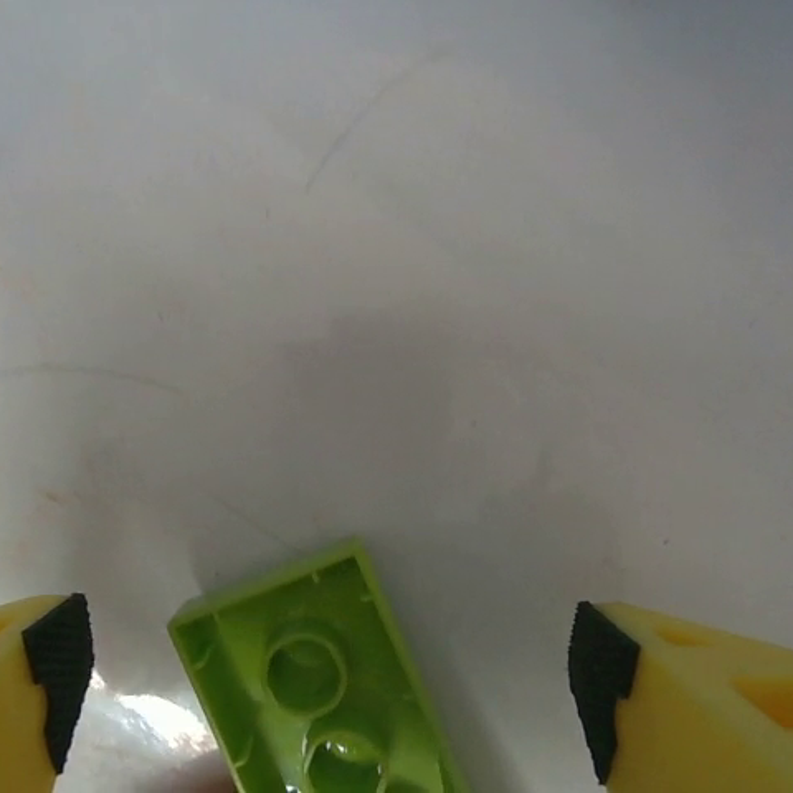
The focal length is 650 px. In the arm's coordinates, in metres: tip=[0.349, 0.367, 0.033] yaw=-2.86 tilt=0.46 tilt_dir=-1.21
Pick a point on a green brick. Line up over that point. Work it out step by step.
Green brick: at (322, 681)
Going straight down, the gripper lands at: (333, 610)
Error right in the image: about -0.002 m
Error up in the image: about -0.011 m
Image right, in the arm's axes = (cos(yaw), sin(yaw)) = (cos(-2.86), sin(-2.86)) = (-0.961, -0.278)
Image up, in the arm's axes = (-sin(yaw), cos(yaw)) = (0.278, -0.961)
Move = error right * image right + error up * image up = -0.002 * (-0.961, -0.278) + (-0.011) * (0.278, -0.961) = (-0.001, 0.011) m
Goal = tip + move = (0.349, 0.367) + (-0.001, 0.011) = (0.348, 0.378) m
Length of the move = sqrt((-0.001)^2 + 0.011^2) = 0.011 m
Lined up to begin with (within 0.02 m)? 0.011 < 0.02, so yes
